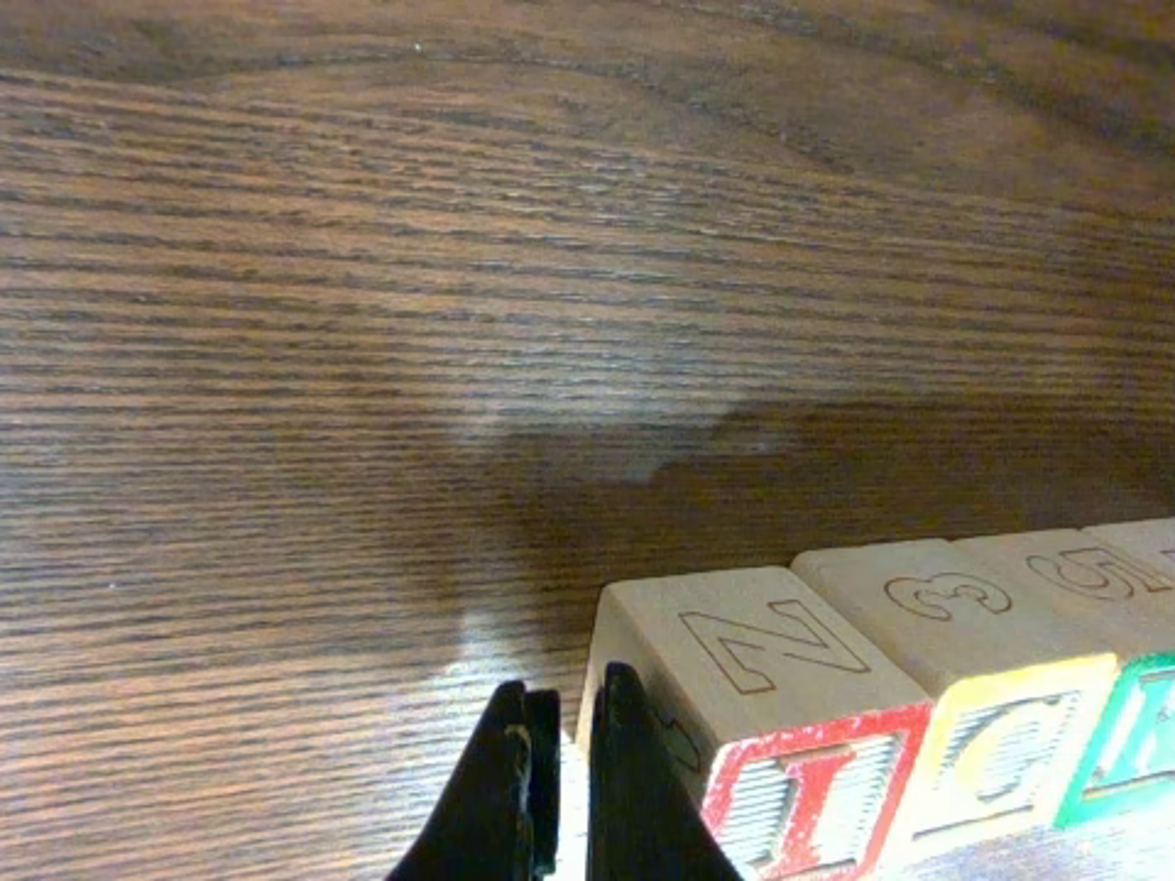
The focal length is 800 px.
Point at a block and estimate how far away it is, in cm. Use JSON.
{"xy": [791, 710], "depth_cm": 8.5}
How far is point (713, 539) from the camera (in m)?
0.110
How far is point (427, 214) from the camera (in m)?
0.081
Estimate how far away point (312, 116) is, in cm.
7.4
